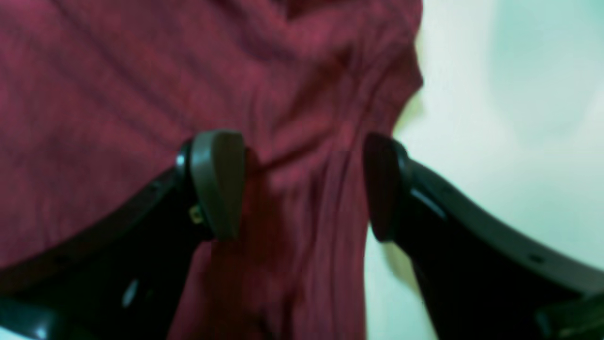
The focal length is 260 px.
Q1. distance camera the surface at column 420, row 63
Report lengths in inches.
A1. About 5.1 in.

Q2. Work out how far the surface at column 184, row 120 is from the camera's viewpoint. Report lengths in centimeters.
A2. The depth is 11.0 cm.

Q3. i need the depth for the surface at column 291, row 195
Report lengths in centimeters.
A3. 10.8 cm, roughly.

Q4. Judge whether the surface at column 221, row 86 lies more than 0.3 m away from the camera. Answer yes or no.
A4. No

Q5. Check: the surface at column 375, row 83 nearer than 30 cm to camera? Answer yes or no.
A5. Yes

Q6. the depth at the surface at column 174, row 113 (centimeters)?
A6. I'd say 10.9 cm.

